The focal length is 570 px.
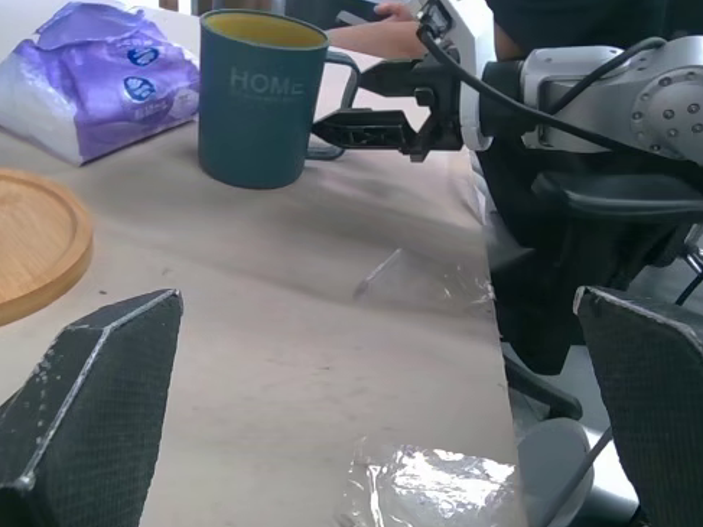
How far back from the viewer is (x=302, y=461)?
211mm

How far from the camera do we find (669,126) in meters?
0.296

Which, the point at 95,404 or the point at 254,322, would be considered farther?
the point at 254,322

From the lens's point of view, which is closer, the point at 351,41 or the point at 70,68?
the point at 70,68

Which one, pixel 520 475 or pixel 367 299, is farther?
pixel 367 299

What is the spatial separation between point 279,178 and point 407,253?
9.8 centimetres

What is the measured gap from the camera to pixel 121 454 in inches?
2.82

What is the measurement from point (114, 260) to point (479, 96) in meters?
0.221

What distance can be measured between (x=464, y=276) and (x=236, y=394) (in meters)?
0.159

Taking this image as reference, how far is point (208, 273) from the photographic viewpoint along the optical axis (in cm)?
28.8

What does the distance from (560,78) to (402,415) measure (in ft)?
0.677

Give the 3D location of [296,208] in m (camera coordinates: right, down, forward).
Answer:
(-0.035, -0.034, 0.359)

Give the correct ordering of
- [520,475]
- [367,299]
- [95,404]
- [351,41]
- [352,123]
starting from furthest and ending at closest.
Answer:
[351,41]
[352,123]
[367,299]
[520,475]
[95,404]

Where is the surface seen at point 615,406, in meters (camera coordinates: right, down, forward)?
(0.041, 0.022, 0.089)

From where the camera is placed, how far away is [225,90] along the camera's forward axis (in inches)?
12.87

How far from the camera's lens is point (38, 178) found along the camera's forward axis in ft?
1.003

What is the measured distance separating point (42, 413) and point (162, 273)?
0.756ft

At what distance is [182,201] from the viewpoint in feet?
1.113

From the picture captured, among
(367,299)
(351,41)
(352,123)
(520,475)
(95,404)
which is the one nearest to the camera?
(95,404)

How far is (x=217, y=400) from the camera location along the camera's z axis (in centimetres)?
22.4

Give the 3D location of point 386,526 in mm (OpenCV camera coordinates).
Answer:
(12, 92, 197)

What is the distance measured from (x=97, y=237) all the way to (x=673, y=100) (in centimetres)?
30.1

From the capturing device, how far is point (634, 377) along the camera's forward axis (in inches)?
3.32
